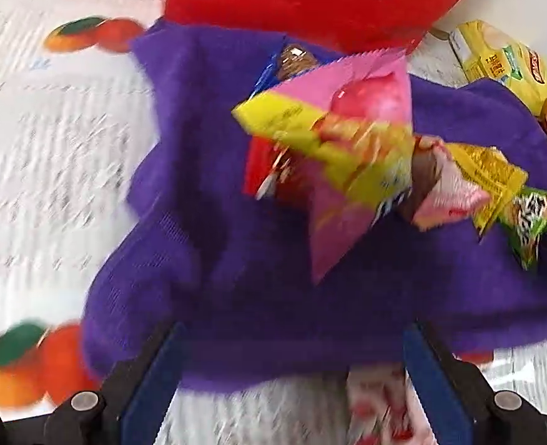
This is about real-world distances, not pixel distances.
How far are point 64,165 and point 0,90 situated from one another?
0.290 ft

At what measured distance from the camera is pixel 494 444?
2.31 inches

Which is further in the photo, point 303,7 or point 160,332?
point 303,7

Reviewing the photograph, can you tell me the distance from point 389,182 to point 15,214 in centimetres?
20.2

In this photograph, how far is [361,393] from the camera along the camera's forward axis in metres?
0.182

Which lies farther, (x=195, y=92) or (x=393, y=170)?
(x=195, y=92)

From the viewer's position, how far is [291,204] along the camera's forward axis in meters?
0.228

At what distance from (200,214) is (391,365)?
0.440 feet

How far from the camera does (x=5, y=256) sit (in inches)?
6.72

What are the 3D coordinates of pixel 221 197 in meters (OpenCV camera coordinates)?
(-0.030, -0.014, 0.219)

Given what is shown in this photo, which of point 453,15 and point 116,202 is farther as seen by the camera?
point 453,15

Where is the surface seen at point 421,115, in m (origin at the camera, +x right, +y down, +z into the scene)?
(0.123, -0.090, 0.295)

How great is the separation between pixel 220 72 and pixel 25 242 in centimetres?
16.1

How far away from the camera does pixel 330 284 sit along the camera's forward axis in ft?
0.715

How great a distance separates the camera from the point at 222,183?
22.2 cm

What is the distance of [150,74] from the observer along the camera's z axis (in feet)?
0.770

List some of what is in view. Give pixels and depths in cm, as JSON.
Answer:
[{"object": "purple cloth", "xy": [334, 291], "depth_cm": 21.7}]

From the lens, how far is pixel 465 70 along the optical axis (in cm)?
38.3
